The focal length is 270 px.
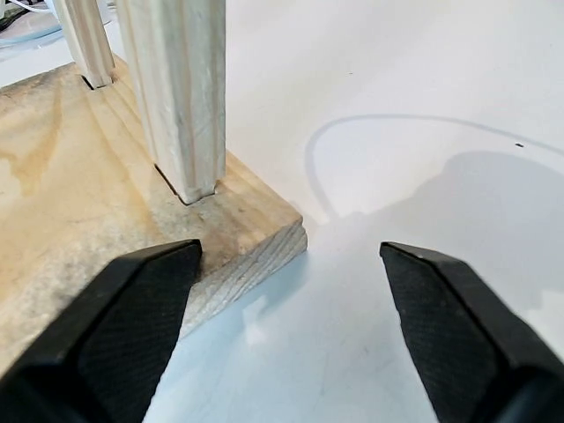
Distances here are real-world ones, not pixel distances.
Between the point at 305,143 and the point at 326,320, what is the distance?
4.55 inches

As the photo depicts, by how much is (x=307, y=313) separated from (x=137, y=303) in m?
0.070

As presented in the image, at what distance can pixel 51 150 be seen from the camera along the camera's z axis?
0.448ft

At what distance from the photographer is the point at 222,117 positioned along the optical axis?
98 mm

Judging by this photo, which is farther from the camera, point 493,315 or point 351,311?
point 351,311

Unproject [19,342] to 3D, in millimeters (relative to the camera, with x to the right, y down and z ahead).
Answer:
(-82, 34, 80)

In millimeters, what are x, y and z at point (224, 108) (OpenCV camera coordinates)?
(-23, -44, 96)

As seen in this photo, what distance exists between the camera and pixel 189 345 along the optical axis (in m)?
0.111

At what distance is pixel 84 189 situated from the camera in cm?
11.7

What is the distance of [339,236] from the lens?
134mm

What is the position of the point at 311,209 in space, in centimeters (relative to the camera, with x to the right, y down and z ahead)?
(1.3, -1.1, 14.5)

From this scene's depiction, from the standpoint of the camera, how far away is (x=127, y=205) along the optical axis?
0.111 metres

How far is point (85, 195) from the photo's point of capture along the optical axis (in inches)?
4.55

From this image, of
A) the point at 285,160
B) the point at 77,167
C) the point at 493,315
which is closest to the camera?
the point at 493,315

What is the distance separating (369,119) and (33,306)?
20.1 centimetres

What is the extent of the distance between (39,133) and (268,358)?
170mm

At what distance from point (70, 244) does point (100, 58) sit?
141 mm

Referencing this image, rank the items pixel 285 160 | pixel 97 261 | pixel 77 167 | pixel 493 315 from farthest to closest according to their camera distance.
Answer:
pixel 285 160 > pixel 77 167 > pixel 97 261 > pixel 493 315

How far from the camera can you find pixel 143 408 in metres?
0.066

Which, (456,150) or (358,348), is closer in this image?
(358,348)

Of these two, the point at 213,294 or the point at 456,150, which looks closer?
the point at 213,294

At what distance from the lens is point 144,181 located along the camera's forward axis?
0.119 metres

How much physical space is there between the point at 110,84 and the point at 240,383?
199 millimetres
